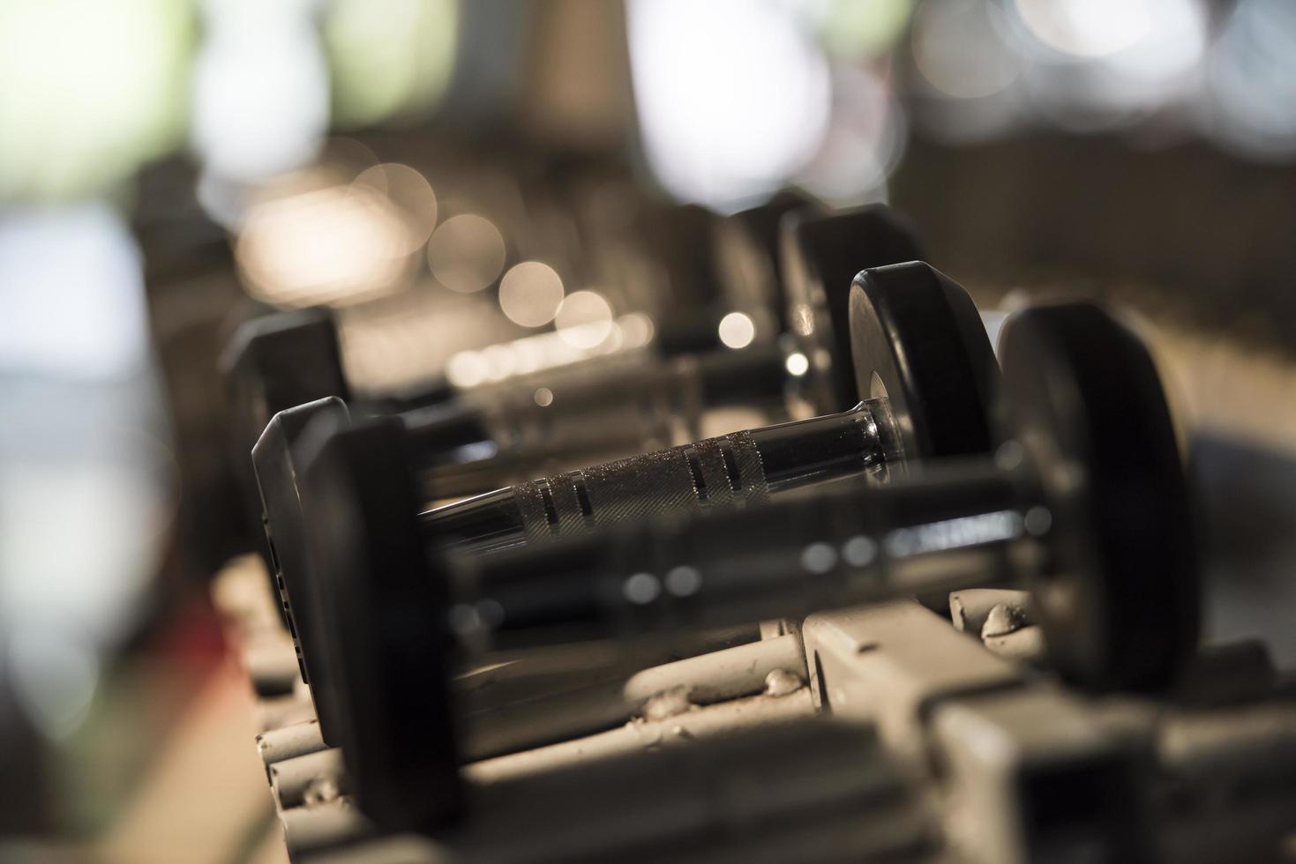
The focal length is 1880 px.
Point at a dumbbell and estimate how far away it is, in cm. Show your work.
Location: (787, 558)
Opposite edges: (333, 643), (1182, 480)
Span in pixels = √((1182 - 333)² + (643 - 480)²) = 865 px
Real span ≈ 18.7 cm
Depth = focal length · real span / span in pixels = 1880 · 18.7 / 865 = 40.6 cm
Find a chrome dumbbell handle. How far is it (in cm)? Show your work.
Location: (756, 562)
Opposite edges: (450, 609), (1046, 516)
Span in pixels = √((1046 - 450)² + (609 - 516)²) = 603 px
Real span ≈ 13.2 cm
Depth = focal length · real span / span in pixels = 1880 · 13.2 / 603 = 41.2 cm
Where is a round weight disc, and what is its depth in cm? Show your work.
Location: (381, 629)
Opposite edges: (350, 430), (416, 827)
Span in pixels = √((416 - 350)² + (827 - 430)²) = 402 px
Real span ≈ 8.6 cm
Depth = focal length · real span / span in pixels = 1880 · 8.6 / 402 = 40.2 cm
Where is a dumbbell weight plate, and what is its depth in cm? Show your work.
Location: (1105, 499)
Opposite edges: (1067, 307), (1142, 688)
Span in pixels = √((1142 - 1067)² + (688 - 307)²) = 388 px
Real span ≈ 8.3 cm
Depth = focal length · real span / span in pixels = 1880 · 8.3 / 388 = 40.2 cm
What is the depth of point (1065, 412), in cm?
40.6
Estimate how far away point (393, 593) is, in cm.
39.6
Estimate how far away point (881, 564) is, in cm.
41.4
